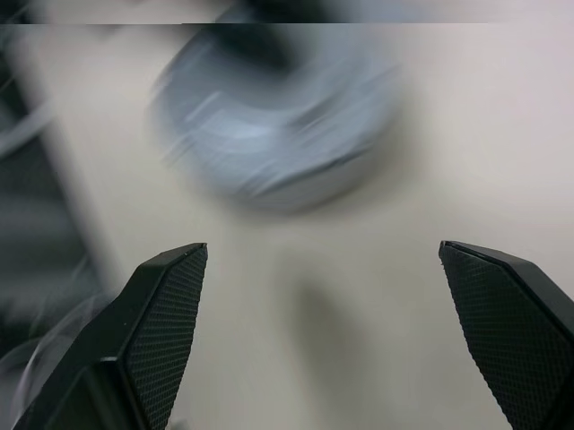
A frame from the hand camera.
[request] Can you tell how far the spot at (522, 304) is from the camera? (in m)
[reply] around 0.067m
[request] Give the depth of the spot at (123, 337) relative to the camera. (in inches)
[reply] around 2.3in
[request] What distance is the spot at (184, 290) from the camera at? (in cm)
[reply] around 8.1cm
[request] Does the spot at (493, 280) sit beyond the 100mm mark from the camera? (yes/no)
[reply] no
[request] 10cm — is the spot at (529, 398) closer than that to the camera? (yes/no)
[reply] yes
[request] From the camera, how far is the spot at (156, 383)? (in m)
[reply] around 0.065m
